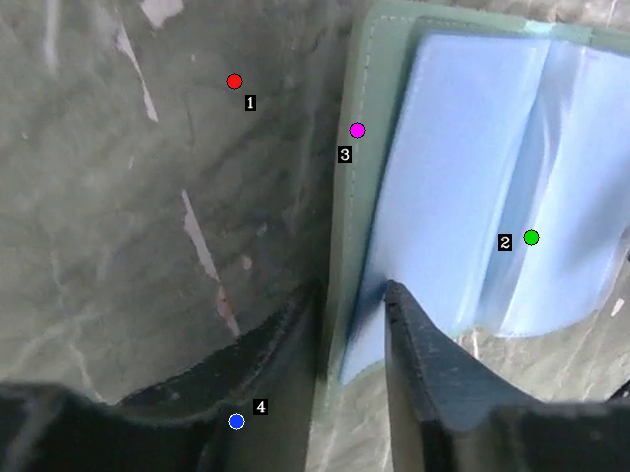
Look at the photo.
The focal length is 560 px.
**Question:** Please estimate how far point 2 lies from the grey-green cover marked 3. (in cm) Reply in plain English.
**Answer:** Point 2 and the grey-green cover marked 3 are 8.0 cm apart.

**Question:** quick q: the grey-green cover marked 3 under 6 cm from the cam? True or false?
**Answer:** false

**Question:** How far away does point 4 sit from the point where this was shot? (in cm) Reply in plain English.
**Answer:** In this image, the depth of point 4 is roughly 6.4 cm.

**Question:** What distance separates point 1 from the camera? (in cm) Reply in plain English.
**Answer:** The camera is separated from point 1 by 11.8 cm.

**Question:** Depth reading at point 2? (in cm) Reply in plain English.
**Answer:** The camera sees point 2 at a depth of 17.5 cm.

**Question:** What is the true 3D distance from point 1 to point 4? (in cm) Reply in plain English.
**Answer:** In the real scene, point 1 and point 4 are separated by 7.6 cm, point to point.

